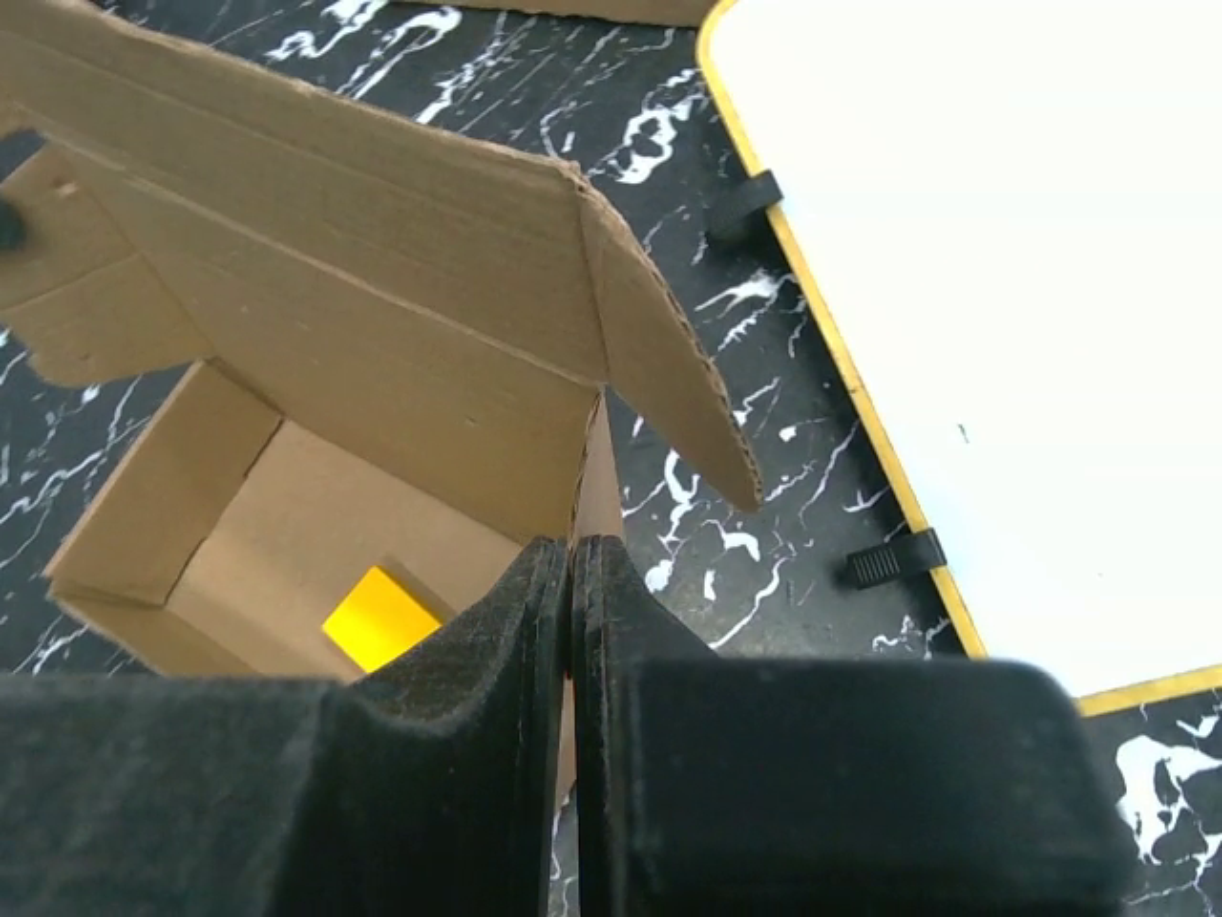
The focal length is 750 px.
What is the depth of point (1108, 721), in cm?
26.2
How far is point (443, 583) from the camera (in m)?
0.281
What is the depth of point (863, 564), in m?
0.257
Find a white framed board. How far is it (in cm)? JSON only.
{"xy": [995, 167], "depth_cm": 24.7}
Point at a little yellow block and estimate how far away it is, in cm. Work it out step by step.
Location: (379, 621)
Edges: (347, 655), (408, 594)
Size in the image = √((408 − 347)² + (655 − 594)²) = 86 px
Physical size ≈ 2.9 cm
Distance = focal length × physical size ÷ size in the image = 750 × 2.9 ÷ 86 = 25.3 cm
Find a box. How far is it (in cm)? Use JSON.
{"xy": [405, 306], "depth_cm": 15.7}
